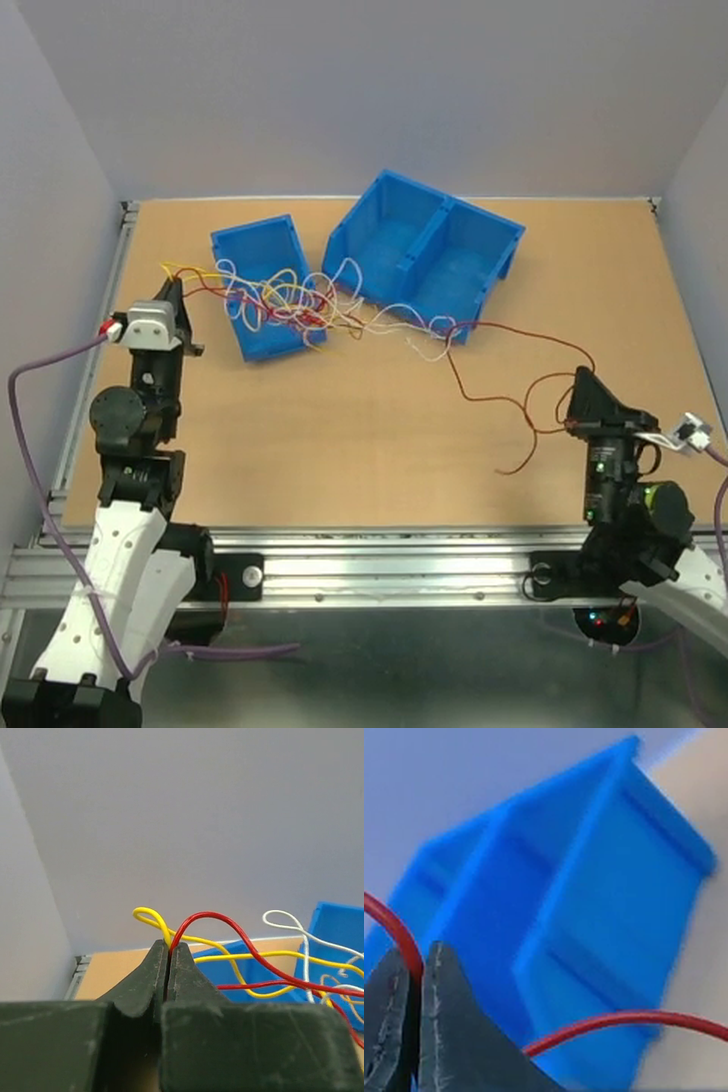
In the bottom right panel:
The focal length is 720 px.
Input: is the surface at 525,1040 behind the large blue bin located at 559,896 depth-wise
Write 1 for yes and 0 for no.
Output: 1
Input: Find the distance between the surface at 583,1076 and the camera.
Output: roughly 42.2 centimeters
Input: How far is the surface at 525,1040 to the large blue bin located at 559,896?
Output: roughly 17.0 centimeters
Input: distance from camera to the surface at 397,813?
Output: roughly 76.0 centimeters
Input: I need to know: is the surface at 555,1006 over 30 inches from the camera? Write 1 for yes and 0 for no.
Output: 0
